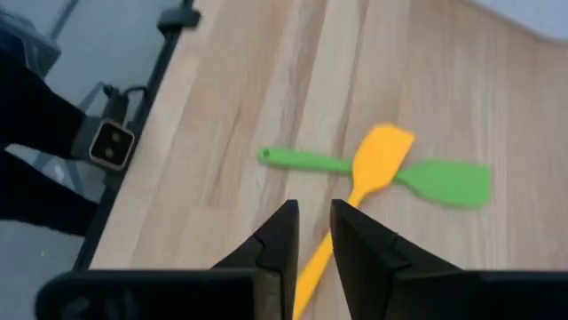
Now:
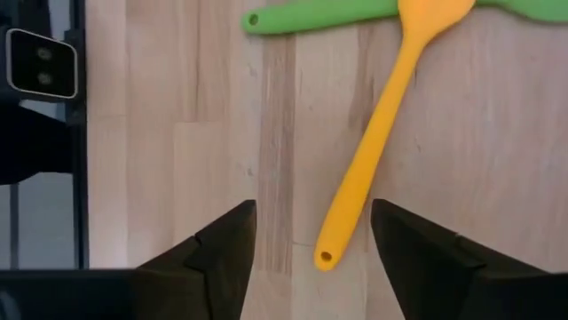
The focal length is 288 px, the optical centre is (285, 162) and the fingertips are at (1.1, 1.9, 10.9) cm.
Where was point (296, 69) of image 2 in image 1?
[286, 190]
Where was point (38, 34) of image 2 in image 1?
[117, 124]
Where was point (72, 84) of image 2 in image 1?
[123, 158]
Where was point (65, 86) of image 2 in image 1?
[119, 159]
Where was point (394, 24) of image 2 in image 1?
[349, 179]
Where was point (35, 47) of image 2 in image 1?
[112, 133]
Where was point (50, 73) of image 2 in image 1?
[113, 149]
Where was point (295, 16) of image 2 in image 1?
[292, 158]
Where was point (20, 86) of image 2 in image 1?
[93, 154]
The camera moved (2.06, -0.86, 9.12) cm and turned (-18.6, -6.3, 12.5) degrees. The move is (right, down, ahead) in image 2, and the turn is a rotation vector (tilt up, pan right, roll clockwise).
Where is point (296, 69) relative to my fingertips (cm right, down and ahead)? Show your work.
In image 1: (286, 190)
Lens distortion: small
Corrected for the turn = (286, 190) rotated by (18.6, 6.3, -12.5) degrees = (314, 91)
Shift in y = 91 - 69 = 22 px
Pixels from centre = 91 - 162 = -71 px
Depth = (focal length · move down - pixels from centre · move ahead) / shift = (288 · (-0.86) - (-71) · 9.12) / 22 = (-247.68 - (-647.52)) / 22 = 399.84 / 22 = 18.2 cm
Right of the camera = (x - centre x) · depth / focal length = (296 - 285) · 18.2 / 288 = 0.7 cm
Down from the camera = (y - centre y) · depth / focal length = (69 - 162) · 18.2 / 288 = -5.9 cm
Offset = (right, down, depth) - fingertips = (0.7, -5.9, 18.2) - (1.1, 1.9, 10.9) = (-0.4, -7.8, 7.3) cm
Between the fingers? no
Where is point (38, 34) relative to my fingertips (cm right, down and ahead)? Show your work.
In image 1: (117, 124)
Lens distortion: small
Corrected for the turn = (117, 124) rotated by (18.6, 6.3, -12.5) degrees = (132, 64)
Shift in x = 132 - 38 = 94 px
Pixels from centre = 132 - 285 = -153 px
Depth = (focal length · move right - pixels from centre · move ahead) / shift = (288 · 2.06 - (-153) · 9.12) / 94 = (593.28 - (-1395.36)) / 94 = 1988.64 / 94 = 21.2 cm
Right of the camera ≈ -18.4 cm
Down from the camera ≈ -9.5 cm
Offset = (right, down, depth) - fingertips = (-18.4, -9.5, 21.2) - (1.1, 1.9, 10.9) = (-19.5, -11.4, 10.3) cm
Between the fingers? no
